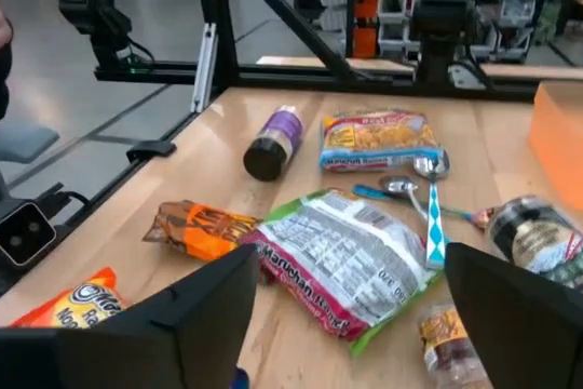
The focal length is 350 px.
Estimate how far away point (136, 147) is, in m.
0.461
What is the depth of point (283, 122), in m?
0.417
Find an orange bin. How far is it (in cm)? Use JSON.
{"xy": [570, 130], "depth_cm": 34.5}
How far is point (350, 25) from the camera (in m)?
2.392
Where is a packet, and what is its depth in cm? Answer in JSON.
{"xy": [201, 228], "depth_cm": 30.6}
